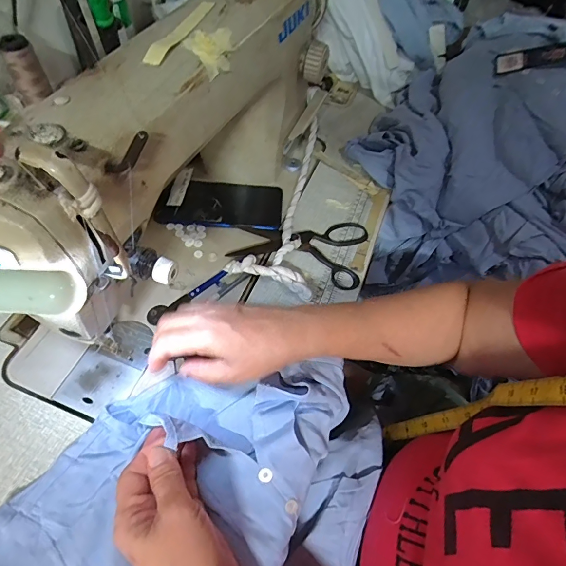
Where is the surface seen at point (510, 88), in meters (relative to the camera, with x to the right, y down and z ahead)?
(0.328, -0.280, 0.554)

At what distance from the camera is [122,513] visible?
25.9 centimetres

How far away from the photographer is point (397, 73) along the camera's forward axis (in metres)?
0.683

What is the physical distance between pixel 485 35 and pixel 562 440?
2.291 feet

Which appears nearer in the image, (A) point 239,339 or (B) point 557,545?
(B) point 557,545

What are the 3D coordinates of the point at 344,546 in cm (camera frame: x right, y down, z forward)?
(5.6, 24.1, 35.2)

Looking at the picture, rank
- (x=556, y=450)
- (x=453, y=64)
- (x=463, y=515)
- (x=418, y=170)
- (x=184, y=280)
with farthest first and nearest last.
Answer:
(x=453, y=64), (x=418, y=170), (x=184, y=280), (x=463, y=515), (x=556, y=450)

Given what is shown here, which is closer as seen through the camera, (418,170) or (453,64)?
(418,170)

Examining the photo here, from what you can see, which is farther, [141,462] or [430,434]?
[430,434]

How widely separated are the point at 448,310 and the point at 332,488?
20.3 centimetres

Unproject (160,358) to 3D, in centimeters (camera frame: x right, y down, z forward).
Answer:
(-9.9, 6.1, 31.2)

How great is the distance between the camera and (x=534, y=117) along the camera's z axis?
0.515m

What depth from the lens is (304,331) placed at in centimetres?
32.3

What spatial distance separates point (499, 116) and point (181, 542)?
614 mm

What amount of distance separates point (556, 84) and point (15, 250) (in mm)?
648

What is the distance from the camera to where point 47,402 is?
347 millimetres

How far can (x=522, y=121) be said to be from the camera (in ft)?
1.698

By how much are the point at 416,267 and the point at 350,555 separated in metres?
0.374

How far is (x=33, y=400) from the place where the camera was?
34.8 cm

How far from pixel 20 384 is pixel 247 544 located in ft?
0.816

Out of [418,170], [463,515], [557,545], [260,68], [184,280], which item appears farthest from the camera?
[418,170]

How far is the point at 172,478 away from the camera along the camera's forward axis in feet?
0.889

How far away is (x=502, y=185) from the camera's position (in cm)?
51.5
